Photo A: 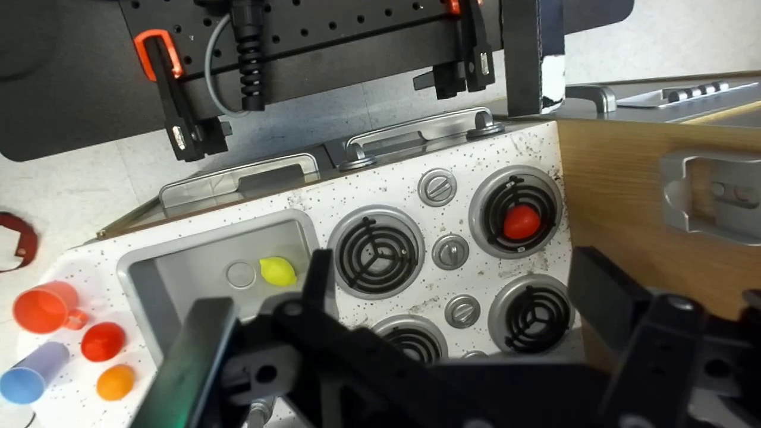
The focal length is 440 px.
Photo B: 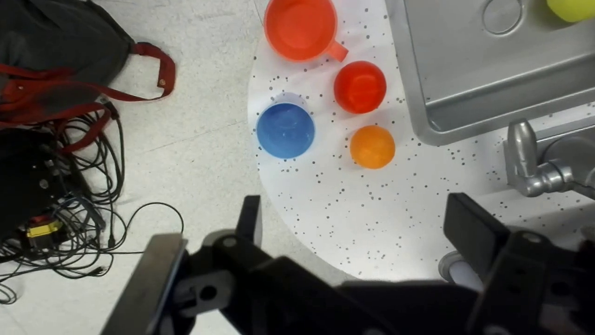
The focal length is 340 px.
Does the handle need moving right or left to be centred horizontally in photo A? right
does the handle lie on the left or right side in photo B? right
